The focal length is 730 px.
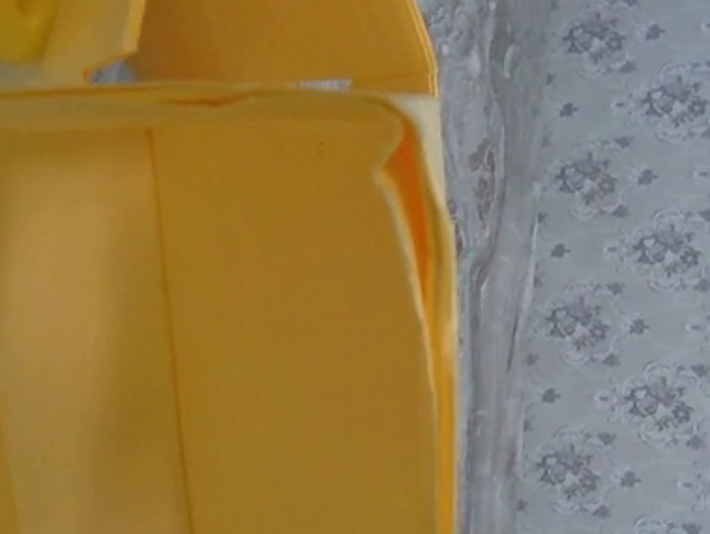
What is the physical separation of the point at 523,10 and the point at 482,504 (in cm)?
34.5

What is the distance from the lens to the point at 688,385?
1.693 ft

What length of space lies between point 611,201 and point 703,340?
0.419ft

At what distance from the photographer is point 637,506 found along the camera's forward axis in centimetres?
51.8

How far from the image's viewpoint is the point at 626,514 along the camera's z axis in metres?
0.521

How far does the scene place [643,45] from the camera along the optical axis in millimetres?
571

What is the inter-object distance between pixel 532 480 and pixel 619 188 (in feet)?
0.785

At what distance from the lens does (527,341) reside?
0.549 meters

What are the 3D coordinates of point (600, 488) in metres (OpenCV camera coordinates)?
(0.187, 0.168, 0.533)

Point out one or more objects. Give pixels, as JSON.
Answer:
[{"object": "paper box", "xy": [98, 343]}]

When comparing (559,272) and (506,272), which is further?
(559,272)

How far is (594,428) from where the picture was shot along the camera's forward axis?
0.541 metres

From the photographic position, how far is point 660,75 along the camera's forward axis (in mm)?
562

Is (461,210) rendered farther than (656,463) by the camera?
No

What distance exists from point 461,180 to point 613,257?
201mm

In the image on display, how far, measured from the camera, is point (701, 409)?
0.509 meters

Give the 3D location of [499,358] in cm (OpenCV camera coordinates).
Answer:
(9.8, 6.2, 48.7)
